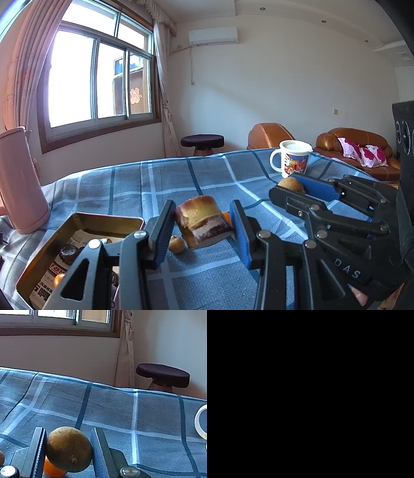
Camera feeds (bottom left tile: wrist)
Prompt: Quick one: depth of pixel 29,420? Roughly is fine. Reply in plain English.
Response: From where the picture was taken, pixel 29,420 is about 34 centimetres away.

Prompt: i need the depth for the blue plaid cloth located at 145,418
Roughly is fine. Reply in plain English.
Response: From the viewpoint of this photo, the blue plaid cloth located at 145,418 is 38 centimetres away.

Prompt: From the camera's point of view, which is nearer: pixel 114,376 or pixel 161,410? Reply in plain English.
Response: Of pixel 161,410 and pixel 114,376, the one nearer the lens is pixel 161,410.

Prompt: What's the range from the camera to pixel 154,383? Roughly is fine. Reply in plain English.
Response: Pixel 154,383 is at a depth of 203 centimetres.

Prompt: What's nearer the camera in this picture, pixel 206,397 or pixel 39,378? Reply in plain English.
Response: From the camera's viewpoint, the closer of pixel 206,397 and pixel 39,378 is pixel 39,378.

